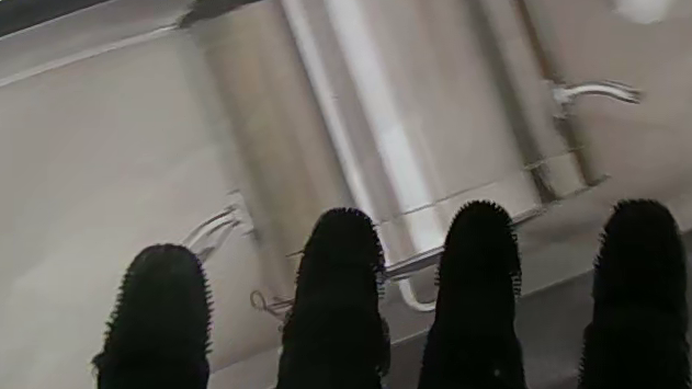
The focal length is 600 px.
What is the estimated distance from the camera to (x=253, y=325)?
0.49 meters

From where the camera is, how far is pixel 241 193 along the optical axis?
488 millimetres

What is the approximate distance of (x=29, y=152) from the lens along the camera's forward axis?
451 mm

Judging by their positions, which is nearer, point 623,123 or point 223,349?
point 623,123

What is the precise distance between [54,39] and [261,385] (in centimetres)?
29.2

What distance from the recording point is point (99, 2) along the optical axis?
453 millimetres

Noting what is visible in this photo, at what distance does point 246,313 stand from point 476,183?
20.4 centimetres

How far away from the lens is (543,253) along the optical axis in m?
0.46

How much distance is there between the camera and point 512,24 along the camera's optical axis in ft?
1.49

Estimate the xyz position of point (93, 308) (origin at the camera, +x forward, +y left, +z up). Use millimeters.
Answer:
(459, 169, -77)

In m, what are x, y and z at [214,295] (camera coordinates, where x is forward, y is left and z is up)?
(0.491, 0.096, -0.076)

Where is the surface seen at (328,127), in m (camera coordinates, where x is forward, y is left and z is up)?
(0.479, 0.011, 0.053)

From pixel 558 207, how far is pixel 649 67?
13.8 centimetres

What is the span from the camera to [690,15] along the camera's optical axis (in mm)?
445

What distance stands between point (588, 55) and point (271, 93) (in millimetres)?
254

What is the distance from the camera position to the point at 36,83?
451mm

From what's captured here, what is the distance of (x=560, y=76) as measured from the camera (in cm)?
45.3

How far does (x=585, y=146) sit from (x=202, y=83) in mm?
301

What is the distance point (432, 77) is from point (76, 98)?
255mm
